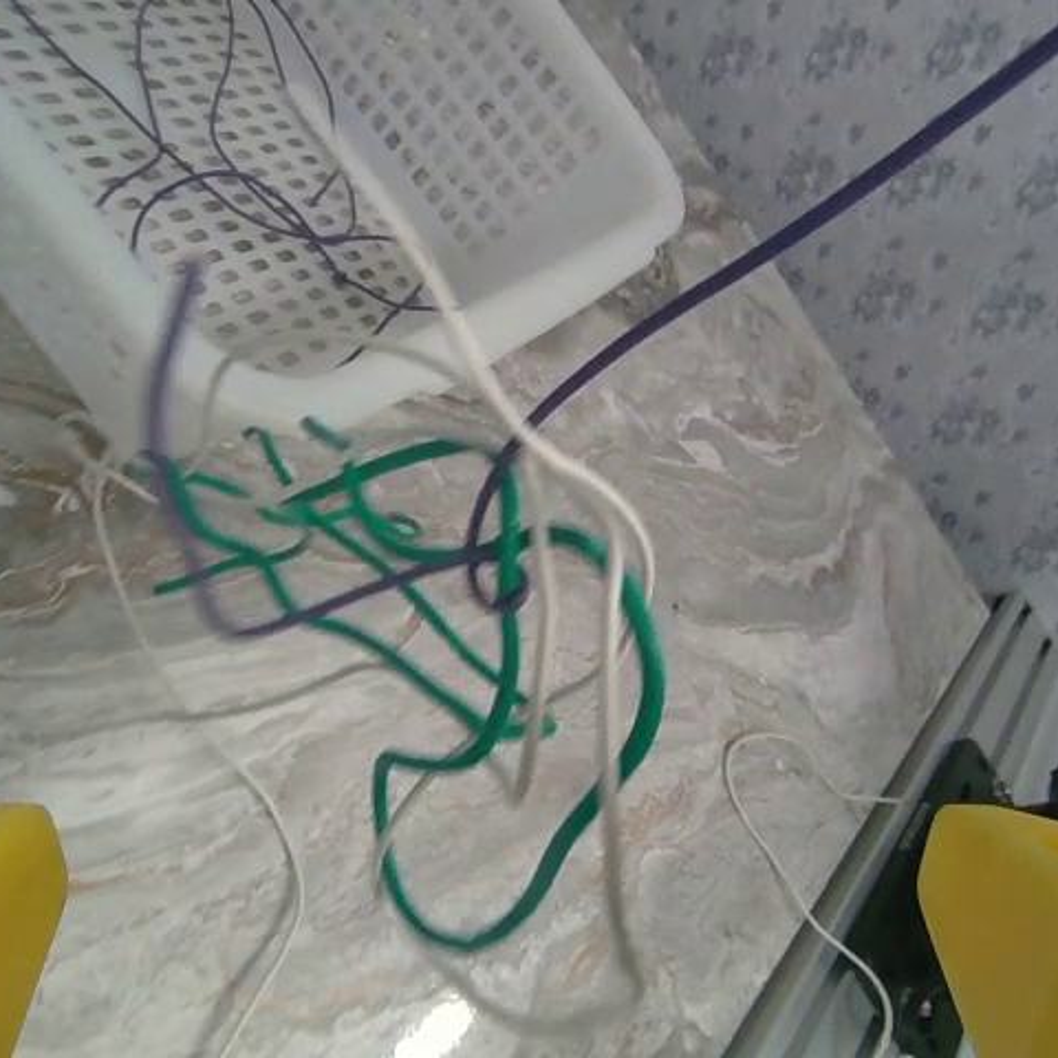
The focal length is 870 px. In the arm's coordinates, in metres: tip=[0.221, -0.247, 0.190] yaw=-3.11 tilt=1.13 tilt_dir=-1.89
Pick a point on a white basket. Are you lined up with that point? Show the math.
White basket: pixel (492, 153)
Where the gripper would land if lowered vertically: (81, 980)
Offset right in the picture ≈ 0.078 m
Offset up in the picture ≈ 0.323 m
Picture right, in the arm's axes = (cos(yaw), sin(yaw)) = (cos(-3.11), sin(-3.11)) = (-1.000, -0.032)
Picture up, in the arm's axes = (-sin(yaw), cos(yaw)) = (0.032, -1.000)
Move = offset right × picture right + offset up × picture up = 0.078 × (-1.000, -0.032) + 0.323 × (0.032, -1.000) = (-0.068, -0.325) m
Target = tip + move = (0.221, -0.247) + (-0.068, -0.325) = (0.153, -0.572) m
Length of the move = √((-0.068)² + (-0.325)²) = 0.332 m
Lined up (within 0.02 m)? 0.332 ≥ 0.02, so no
